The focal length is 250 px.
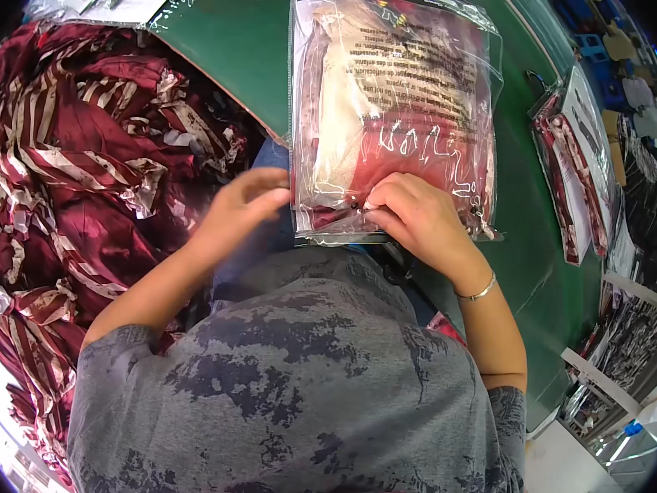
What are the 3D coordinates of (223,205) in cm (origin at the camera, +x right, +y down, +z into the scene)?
(-11.5, -4.6, 26.0)

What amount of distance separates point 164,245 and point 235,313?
1.322ft

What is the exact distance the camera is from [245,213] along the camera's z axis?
25.1 cm

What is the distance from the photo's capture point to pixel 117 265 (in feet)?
1.184

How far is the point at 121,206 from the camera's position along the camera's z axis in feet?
1.097

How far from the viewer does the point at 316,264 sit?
35.5 cm

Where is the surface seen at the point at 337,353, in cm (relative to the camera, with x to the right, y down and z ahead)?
(0.6, 7.0, 15.5)

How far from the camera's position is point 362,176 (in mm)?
278

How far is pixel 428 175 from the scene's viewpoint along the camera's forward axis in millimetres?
277

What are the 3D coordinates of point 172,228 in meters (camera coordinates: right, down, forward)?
(-0.328, -0.039, 0.459)

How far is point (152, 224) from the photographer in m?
0.412

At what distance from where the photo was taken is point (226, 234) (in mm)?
250

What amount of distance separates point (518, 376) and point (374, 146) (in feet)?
1.183

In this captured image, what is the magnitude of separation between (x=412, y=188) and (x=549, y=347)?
0.940 m

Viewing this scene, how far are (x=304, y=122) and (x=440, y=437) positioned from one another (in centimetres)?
33.7

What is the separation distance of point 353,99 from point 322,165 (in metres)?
0.082

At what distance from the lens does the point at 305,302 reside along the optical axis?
18.3 centimetres

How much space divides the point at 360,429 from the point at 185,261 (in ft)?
0.770
